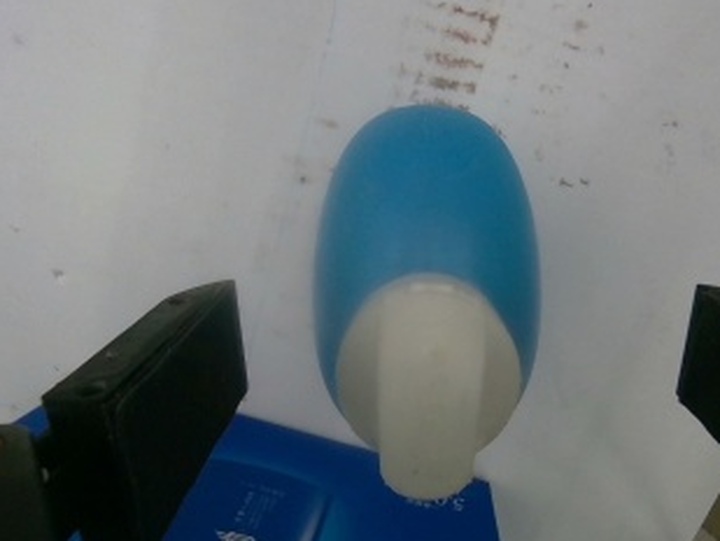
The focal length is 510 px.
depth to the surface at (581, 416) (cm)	28.9
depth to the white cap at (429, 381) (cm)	8.1
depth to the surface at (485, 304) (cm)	9.0
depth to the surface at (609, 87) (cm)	24.5
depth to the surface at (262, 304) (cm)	29.2
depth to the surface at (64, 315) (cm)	30.6
